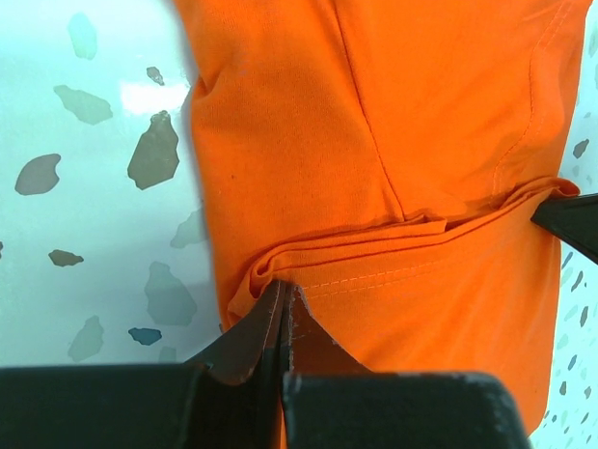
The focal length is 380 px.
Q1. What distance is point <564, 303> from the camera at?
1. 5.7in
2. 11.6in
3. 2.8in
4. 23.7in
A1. 2

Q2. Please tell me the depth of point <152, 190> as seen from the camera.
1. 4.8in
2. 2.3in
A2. 1

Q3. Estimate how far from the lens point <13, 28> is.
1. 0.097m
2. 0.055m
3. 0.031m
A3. 1

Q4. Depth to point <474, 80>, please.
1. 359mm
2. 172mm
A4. 2

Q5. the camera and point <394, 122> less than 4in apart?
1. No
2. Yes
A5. 1

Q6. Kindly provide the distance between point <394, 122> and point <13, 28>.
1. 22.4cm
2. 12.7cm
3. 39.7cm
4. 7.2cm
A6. 2

